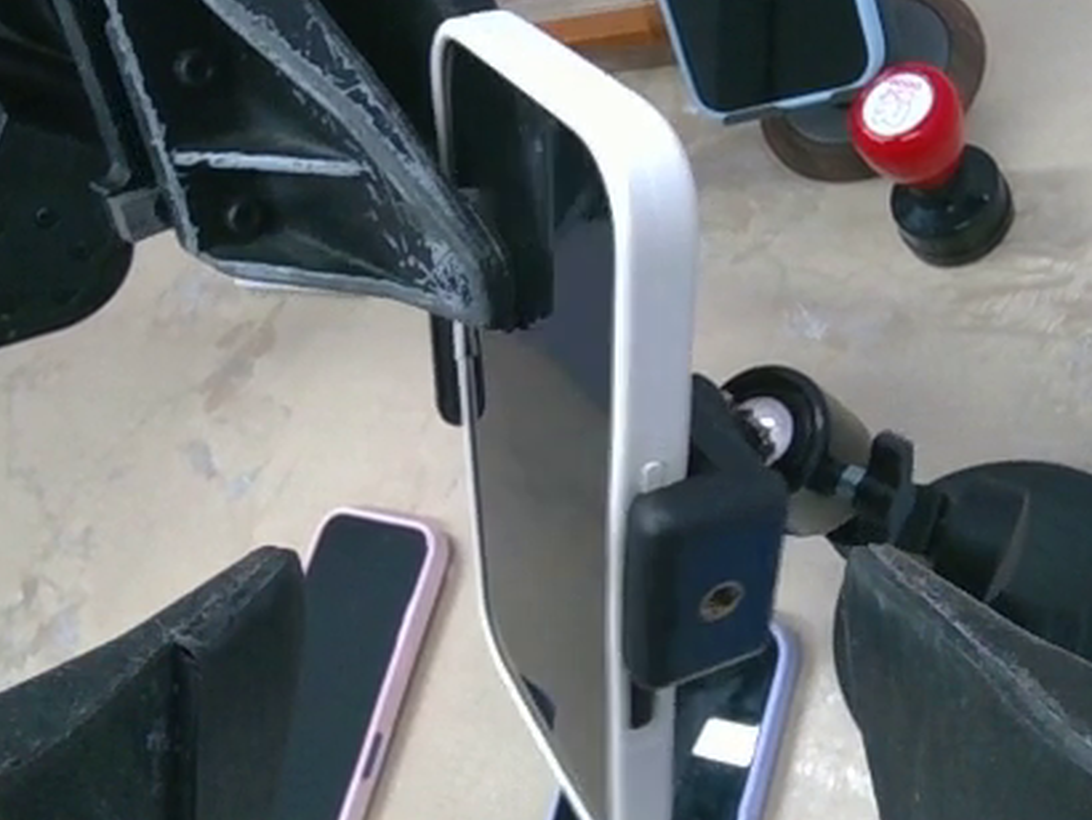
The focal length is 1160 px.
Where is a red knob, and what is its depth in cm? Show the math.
Position in the image: (906, 121)
Endpoints: (906, 65), (906, 185)
Apparent size = 185 − 65 = 120 px
Real size ≈ 3.8 cm
Distance = focal length × real size ÷ apparent size = 1160 × 3.8 ÷ 120 = 36.7 cm
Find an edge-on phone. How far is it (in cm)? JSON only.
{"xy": [576, 382], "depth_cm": 17.1}
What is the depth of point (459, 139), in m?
0.19
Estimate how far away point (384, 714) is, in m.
0.48
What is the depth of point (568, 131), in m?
0.15
